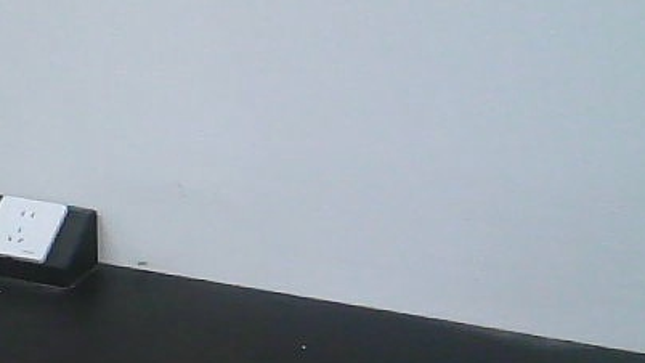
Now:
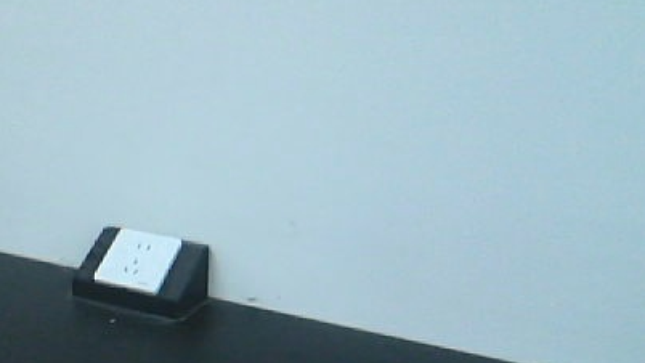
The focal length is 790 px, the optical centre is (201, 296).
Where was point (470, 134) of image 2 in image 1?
[348, 89]
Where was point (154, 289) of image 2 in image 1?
[41, 258]
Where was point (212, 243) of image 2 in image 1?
[99, 208]
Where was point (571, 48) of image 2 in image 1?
[440, 3]
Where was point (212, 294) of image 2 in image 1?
[102, 259]
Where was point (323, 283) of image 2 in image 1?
[212, 244]
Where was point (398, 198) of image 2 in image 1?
[282, 156]
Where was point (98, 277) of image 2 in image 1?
out of view
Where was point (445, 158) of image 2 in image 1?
[324, 114]
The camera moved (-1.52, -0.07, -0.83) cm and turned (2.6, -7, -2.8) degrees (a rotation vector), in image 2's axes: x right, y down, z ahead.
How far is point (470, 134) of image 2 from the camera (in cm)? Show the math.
Match in image 1: (348, 89)
Lens distortion: small
Corrected for the turn = (348, 89) rotated by (-2.6, 7, 2.8) degrees = (458, 131)
Disparity in x = 458 − 470 = -12 px
Pixels from centre = 458 − 201 = 257 px
Depth = (focal length × move right − pixels from centre × move ahead) / disparity = (790 × (-1.52) − 257 × (-0.83)) / (-12) = (-1200.8 − (-213.31)) / (-12) = -987.49 / (-12) = 82.3 cm
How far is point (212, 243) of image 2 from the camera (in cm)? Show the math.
Match in image 1: (99, 208)
Lens distortion: small
Corrected for the turn = (99, 208) rotated by (-2.6, 7, 2.8) degrees = (200, 242)
Disparity in x = 200 − 212 = -12 px
Pixels from centre = 200 − 201 = -1 px
Depth = (focal length × move right − pixels from centre × move ahead) / disparity = (790 × (-1.52) − (-1) × (-0.83)) / (-12) = (-1200.8 − 0.83) / (-12) = -1201.63 / (-12) = 100.1 cm
